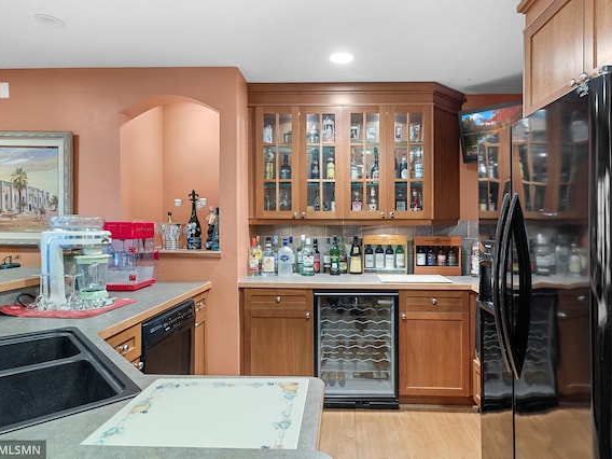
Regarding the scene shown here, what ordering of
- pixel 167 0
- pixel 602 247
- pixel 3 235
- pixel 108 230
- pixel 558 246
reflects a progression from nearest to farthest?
pixel 602 247
pixel 558 246
pixel 167 0
pixel 108 230
pixel 3 235

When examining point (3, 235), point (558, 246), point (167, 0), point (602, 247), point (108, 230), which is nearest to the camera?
point (602, 247)

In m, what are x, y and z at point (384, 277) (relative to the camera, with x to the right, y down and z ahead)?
(0.63, 0.38, 3.19)

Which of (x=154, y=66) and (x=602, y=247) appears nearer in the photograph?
(x=602, y=247)

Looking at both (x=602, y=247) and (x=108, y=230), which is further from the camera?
(x=108, y=230)

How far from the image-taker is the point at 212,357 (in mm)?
2952

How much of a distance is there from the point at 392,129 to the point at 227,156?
4.39 ft

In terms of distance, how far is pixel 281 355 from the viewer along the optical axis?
2.96 meters

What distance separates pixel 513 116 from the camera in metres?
3.01

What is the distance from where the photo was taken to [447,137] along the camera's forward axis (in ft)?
10.8

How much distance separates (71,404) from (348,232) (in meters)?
2.62

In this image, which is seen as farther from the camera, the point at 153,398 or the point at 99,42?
the point at 99,42

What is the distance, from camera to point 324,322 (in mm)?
3041

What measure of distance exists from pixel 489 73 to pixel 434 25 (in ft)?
3.08

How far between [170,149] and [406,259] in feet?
7.51

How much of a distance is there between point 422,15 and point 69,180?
259cm

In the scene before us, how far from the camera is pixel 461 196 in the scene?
3.37 metres

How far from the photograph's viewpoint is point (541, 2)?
6.01 ft

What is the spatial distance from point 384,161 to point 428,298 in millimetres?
1153

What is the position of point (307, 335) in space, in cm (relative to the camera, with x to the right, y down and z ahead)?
(1, 78, 294)

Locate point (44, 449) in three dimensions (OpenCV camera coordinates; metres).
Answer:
(-0.47, 0.40, 0.75)

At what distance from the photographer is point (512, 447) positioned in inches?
54.0

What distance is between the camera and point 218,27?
2338mm
